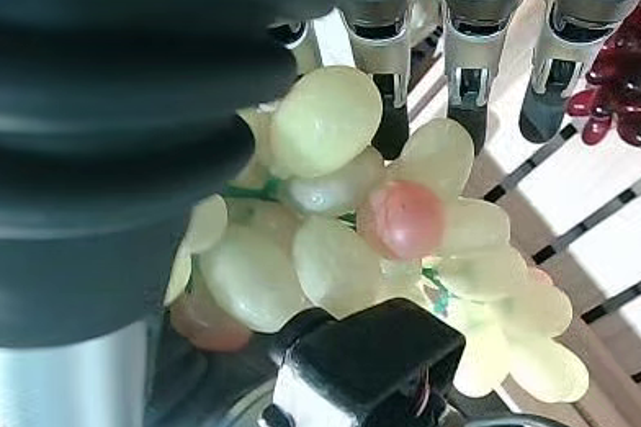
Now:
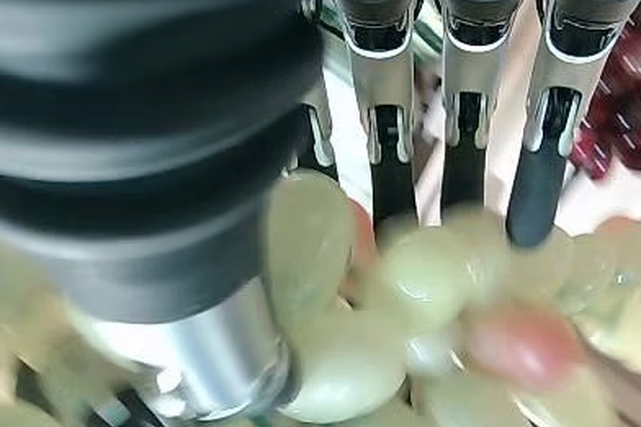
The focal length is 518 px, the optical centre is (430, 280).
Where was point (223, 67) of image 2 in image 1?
on the gripper
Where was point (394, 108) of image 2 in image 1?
moved
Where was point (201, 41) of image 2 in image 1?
on the gripper
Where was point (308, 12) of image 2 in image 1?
on the gripper
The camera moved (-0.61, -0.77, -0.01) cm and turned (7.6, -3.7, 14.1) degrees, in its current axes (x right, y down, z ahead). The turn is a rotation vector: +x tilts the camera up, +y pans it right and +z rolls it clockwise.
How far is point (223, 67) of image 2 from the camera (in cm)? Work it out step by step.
In image 1: it moves with the camera, so can't triangulate
Depth by eye ≈ 4.9 cm
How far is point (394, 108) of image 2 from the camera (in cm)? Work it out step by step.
In image 1: it moved, so can't triangulate
Depth by eye ≈ 14.7 cm
